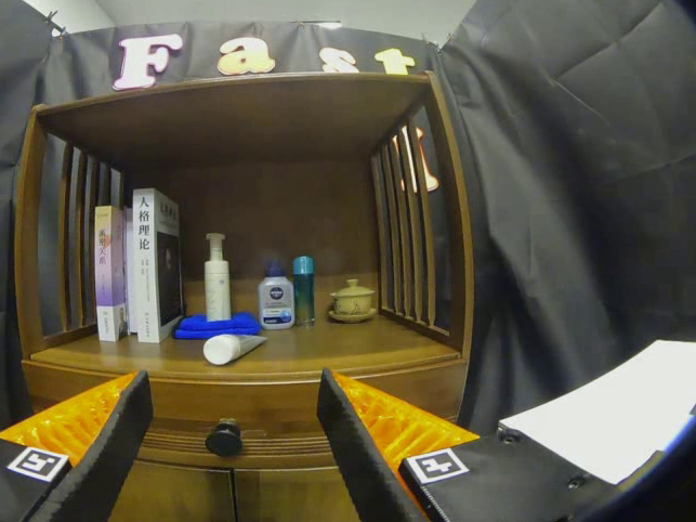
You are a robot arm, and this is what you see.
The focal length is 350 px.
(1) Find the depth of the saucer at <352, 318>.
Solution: 64.0 cm
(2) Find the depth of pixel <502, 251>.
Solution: 112.4 cm
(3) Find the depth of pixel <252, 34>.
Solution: 129.8 cm
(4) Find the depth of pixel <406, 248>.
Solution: 60.4 cm
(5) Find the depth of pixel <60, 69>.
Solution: 91.0 cm
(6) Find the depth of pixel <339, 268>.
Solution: 73.0 cm
